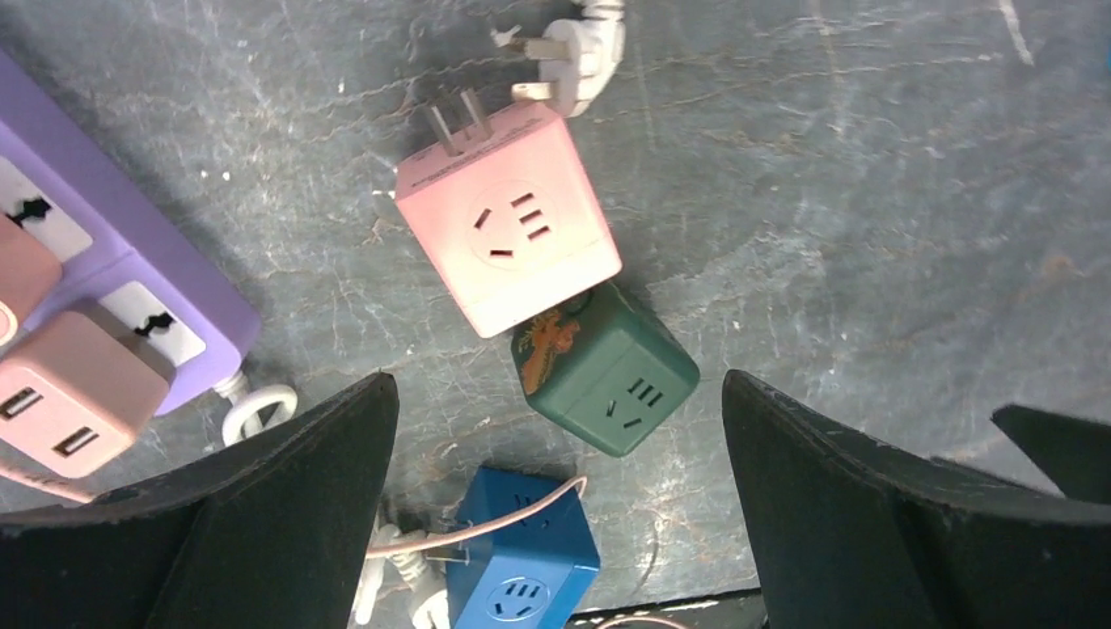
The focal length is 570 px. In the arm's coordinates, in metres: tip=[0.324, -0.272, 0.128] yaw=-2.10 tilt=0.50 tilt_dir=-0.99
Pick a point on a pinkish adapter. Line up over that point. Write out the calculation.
Pinkish adapter: at (495, 193)
Where the gripper would land: (519, 300)
Error right in the image ≈ -0.006 m
Error up in the image ≈ 0.040 m
Image right, in the arm's axes = (cos(yaw), sin(yaw)) = (cos(-2.10), sin(-2.10)) = (-0.505, -0.863)
Image up, in the arm's axes = (-sin(yaw), cos(yaw)) = (0.863, -0.505)
Move = error right · image right + error up · image up = -0.006 · (-0.505, -0.863) + 0.040 · (0.863, -0.505) = (0.038, -0.015) m
Target = tip + move = (0.324, -0.272) + (0.038, -0.015) = (0.362, -0.287) m
Length of the move = √(0.038² + (-0.015)²) = 0.041 m
Lined up already (within 0.02 m)? 0.041 ≥ 0.02, so no
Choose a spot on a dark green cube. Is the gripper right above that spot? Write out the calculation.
Dark green cube: at (607, 372)
Where the gripper would land: (519, 300)
Error right in the image ≈ 0.035 m
Error up in the image ≈ -0.036 m
Image right, in the arm's axes = (cos(yaw), sin(yaw)) = (cos(-2.10), sin(-2.10)) = (-0.505, -0.863)
Image up, in the arm's axes = (-sin(yaw), cos(yaw)) = (0.863, -0.505)
Move = error right · image right + error up · image up = 0.035 · (-0.505, -0.863) + (-0.036) · (0.863, -0.505) = (-0.049, -0.012) m
Target = tip + move = (0.324, -0.272) + (-0.049, -0.012) = (0.275, -0.284) m
Length of the move = √((-0.049)² + (-0.012)²) = 0.050 m
Lined up (within 0.02 m)? 0.050 ≥ 0.02, so no
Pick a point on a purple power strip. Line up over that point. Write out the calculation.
Purple power strip: at (140, 252)
Where the gripper would land: (519, 300)
Error right in the image ≈ -0.125 m
Error up in the image ≈ 0.020 m
Image right, in the arm's axes = (cos(yaw), sin(yaw)) = (cos(-2.10), sin(-2.10)) = (-0.505, -0.863)
Image up, in the arm's axes = (-sin(yaw), cos(yaw)) = (0.863, -0.505)
Move = error right · image right + error up · image up = -0.125 · (-0.505, -0.863) + 0.020 · (0.863, -0.505) = (0.080, 0.098) m
Target = tip + move = (0.324, -0.272) + (0.080, 0.098) = (0.404, -0.174) m
Length of the move = √(0.080² + 0.098²) = 0.127 m
Lined up already (within 0.02 m)? 0.127 ≥ 0.02, so no
